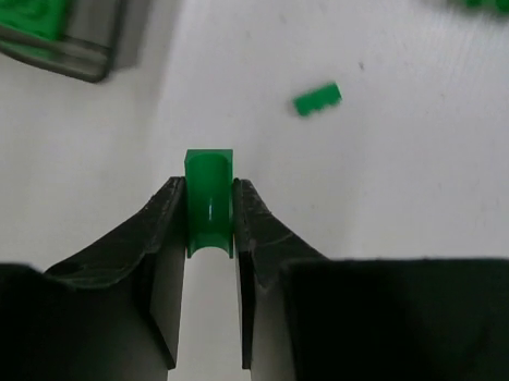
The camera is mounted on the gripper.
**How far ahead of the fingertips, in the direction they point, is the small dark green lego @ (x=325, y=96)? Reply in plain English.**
I'd say 0.076 m.

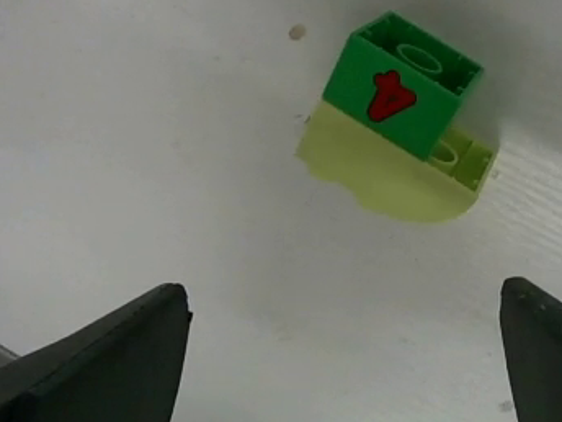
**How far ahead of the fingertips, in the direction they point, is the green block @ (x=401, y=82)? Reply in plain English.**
I'd say 0.042 m.

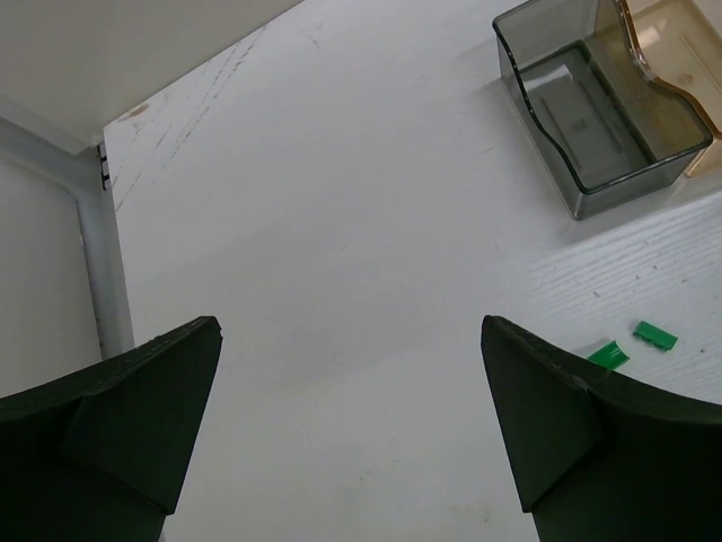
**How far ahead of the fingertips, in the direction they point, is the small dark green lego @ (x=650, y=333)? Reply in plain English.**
I'd say 0.076 m.

